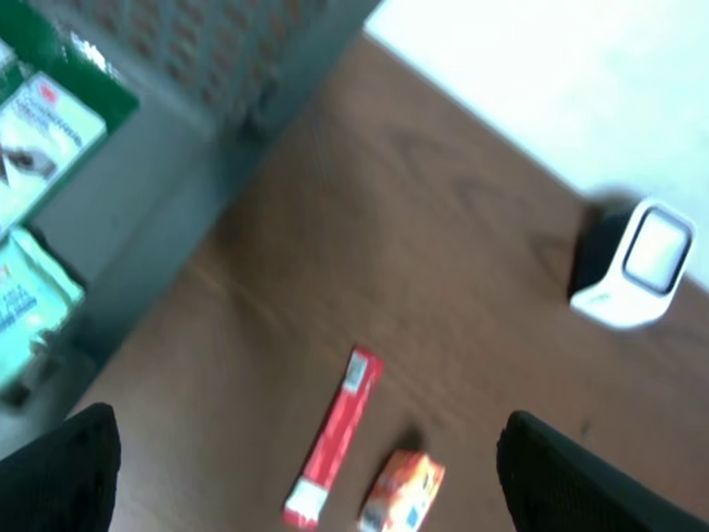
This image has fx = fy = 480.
Say the depth of the spot at (435, 84).
A. 25.5 centimeters
B. 38.3 centimeters
C. 57.5 centimeters
D. 86.2 centimeters
C
Has the spot at (9, 300) got more than 10 centimeters of space between it and the camera?
A. No
B. Yes
B
Give me the depth of the spot at (237, 325).
A. 41.3 centimeters
B. 21.0 centimeters
C. 81.5 centimeters
D. 10.6 centimeters
A
Which is closer: the spot at (569, 398), the spot at (6, 129)?
A. the spot at (569, 398)
B. the spot at (6, 129)
B
Camera-to-spot at (615, 377) range?
A. 57.3 centimeters
B. 323.3 centimeters
C. 181.6 centimeters
D. 102.0 centimeters
A
